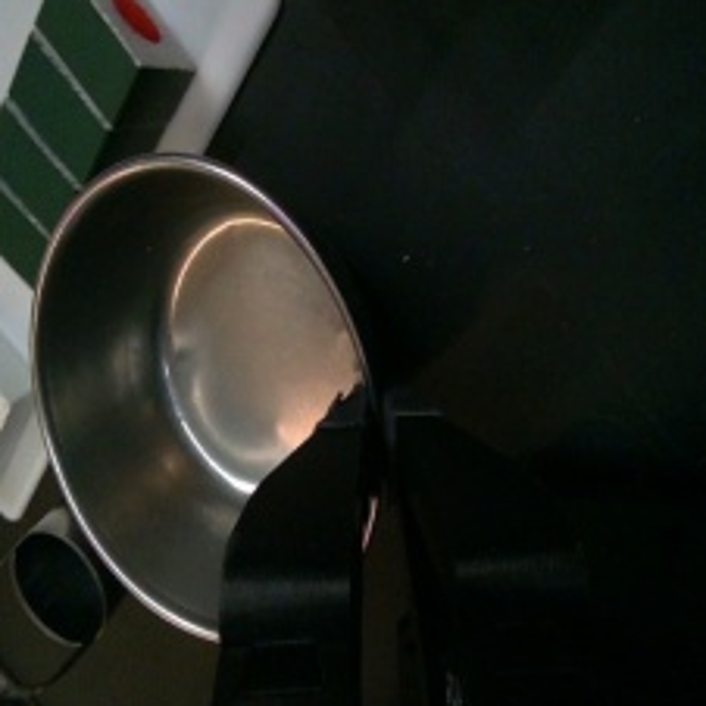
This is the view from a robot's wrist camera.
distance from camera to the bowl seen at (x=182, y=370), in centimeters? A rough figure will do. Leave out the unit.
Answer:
18
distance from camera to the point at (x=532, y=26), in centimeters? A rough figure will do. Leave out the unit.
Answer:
16
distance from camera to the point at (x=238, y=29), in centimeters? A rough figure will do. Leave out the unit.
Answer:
18
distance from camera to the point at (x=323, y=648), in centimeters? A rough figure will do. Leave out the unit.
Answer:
7
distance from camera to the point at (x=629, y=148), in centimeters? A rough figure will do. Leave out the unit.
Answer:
17
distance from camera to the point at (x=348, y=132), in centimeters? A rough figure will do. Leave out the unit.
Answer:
18
